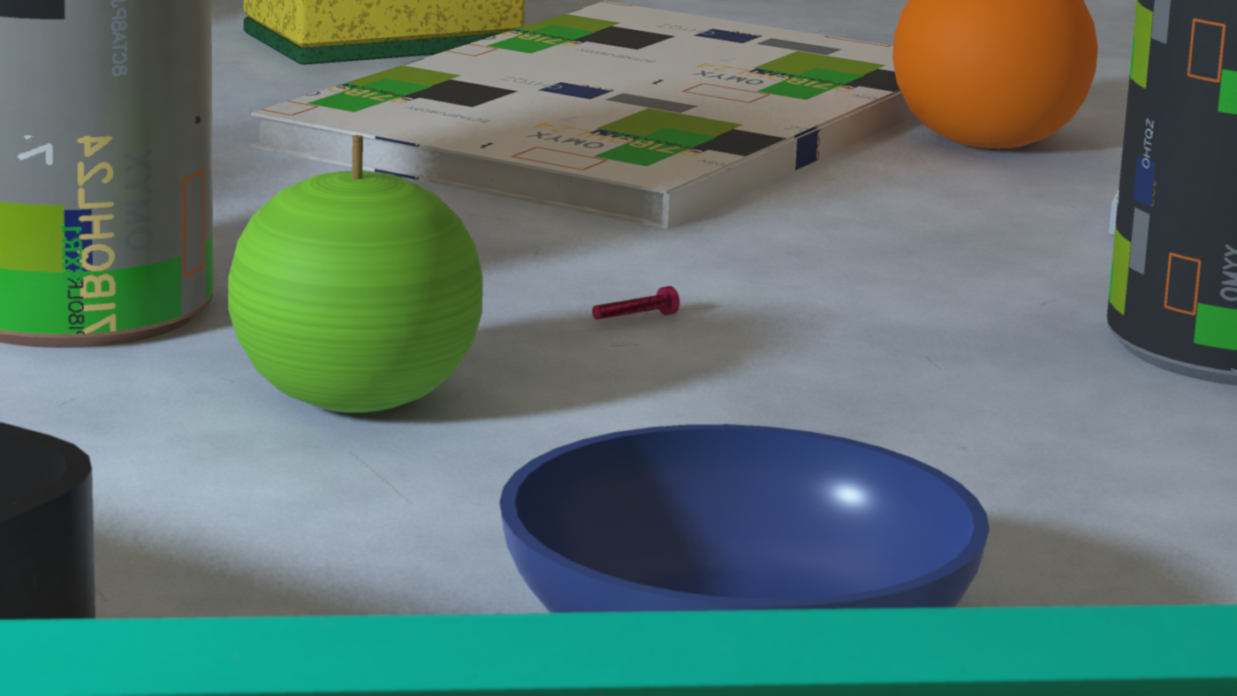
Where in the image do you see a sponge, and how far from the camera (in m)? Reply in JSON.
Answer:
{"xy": [375, 26], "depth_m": 1.057}

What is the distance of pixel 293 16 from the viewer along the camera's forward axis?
1047 mm

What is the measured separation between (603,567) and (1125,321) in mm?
218

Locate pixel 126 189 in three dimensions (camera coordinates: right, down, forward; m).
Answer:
(-0.122, -0.039, 0.734)

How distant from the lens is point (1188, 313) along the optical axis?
747 mm

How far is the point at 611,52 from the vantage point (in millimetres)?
1035

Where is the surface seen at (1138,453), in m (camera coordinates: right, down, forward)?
(0.123, 0.025, 0.701)

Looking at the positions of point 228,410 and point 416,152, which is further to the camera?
point 416,152

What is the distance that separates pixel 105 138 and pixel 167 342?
57 mm

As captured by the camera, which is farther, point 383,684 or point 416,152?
point 416,152

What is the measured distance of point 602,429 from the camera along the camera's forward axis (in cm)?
70.3

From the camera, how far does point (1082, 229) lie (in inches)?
34.81

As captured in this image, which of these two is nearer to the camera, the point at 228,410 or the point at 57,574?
the point at 57,574

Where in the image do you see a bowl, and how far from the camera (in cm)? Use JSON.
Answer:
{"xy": [739, 524], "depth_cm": 62.0}

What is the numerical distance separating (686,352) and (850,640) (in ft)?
1.404

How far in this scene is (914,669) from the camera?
0.326 meters

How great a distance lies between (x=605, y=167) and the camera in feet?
2.910

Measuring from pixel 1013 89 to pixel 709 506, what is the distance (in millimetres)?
355

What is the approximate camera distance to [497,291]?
31.65 inches
